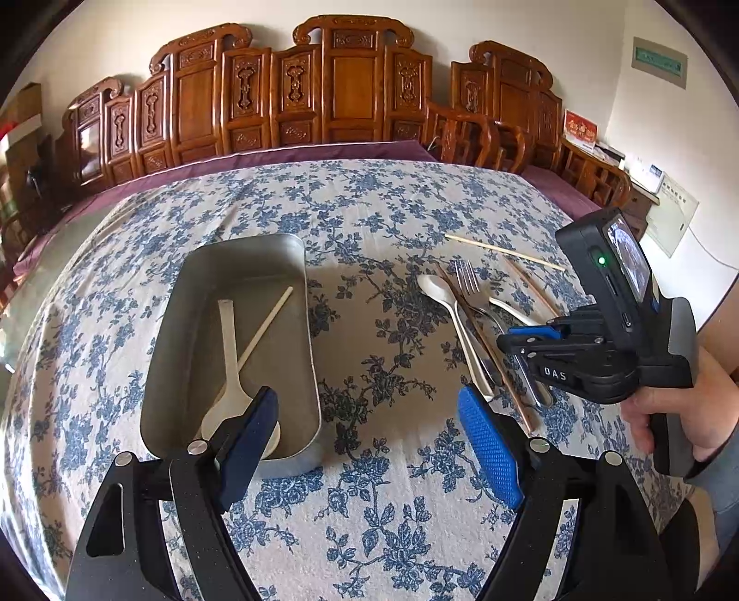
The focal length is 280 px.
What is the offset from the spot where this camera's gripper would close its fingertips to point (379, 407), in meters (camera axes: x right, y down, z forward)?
(0.008, 0.035, 0.077)

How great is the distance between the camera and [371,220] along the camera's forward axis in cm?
38.5

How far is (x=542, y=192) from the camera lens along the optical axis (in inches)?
31.33

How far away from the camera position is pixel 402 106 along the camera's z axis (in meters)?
0.989

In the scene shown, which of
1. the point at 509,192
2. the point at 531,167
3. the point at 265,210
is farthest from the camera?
the point at 531,167

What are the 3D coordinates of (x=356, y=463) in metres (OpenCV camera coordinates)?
(-0.009, 0.103, 0.178)

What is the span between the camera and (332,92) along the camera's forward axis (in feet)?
3.005

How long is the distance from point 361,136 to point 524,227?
926mm

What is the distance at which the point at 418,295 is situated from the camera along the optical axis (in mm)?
291

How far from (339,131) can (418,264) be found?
102.2 centimetres

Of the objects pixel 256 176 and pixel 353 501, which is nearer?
pixel 353 501

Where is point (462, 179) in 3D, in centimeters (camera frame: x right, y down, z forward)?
(20.2, -29.2, 54.2)

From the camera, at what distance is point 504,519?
14.7 cm

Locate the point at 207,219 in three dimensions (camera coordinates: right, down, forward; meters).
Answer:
(-0.256, -0.150, 0.380)

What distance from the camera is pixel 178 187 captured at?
0.471 metres

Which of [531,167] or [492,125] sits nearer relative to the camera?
[492,125]

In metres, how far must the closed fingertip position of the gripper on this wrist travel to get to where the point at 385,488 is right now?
0.090

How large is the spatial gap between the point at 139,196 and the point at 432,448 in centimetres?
74.8

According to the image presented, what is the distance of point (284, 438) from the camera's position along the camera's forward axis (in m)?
0.185

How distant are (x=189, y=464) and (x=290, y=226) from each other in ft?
1.151

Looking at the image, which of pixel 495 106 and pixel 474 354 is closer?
pixel 474 354

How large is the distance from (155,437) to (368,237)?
0.317 m

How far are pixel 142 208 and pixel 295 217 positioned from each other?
1.232 ft

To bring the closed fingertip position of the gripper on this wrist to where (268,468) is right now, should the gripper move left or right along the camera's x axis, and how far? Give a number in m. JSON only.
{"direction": "left", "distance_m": 0.057}

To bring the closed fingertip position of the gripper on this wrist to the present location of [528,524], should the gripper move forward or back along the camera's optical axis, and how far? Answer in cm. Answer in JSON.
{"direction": "back", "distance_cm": 8.7}

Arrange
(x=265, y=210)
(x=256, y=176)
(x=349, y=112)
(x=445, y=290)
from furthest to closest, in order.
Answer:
(x=349, y=112) → (x=256, y=176) → (x=265, y=210) → (x=445, y=290)

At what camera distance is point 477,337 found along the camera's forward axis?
0.258m
